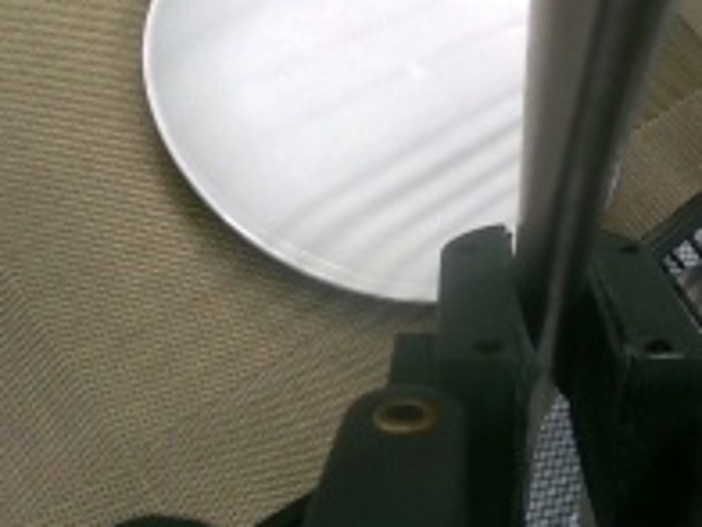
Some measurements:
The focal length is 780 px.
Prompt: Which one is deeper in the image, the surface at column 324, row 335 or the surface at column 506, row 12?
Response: surface at column 506, row 12

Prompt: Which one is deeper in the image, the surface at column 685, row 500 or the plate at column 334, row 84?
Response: plate at column 334, row 84

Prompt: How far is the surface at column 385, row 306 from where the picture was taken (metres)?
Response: 0.298

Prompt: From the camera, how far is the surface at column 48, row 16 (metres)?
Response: 0.316

